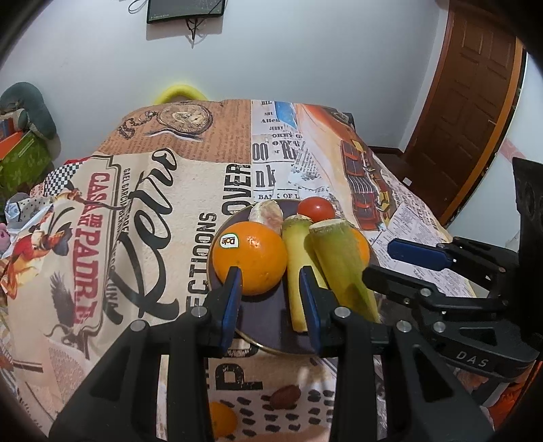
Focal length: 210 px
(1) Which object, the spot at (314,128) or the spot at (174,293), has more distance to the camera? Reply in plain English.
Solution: Looks like the spot at (314,128).
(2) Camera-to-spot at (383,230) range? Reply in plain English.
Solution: Roughly 289 mm from the viewpoint.
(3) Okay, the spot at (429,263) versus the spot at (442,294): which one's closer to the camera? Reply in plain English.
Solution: The spot at (442,294) is the nearer one.
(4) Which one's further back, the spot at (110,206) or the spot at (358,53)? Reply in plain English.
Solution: The spot at (358,53).
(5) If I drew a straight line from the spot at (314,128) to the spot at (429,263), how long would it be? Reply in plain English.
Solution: Somewhere around 405 mm.
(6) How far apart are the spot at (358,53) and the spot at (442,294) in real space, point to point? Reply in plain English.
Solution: roughly 1618 mm
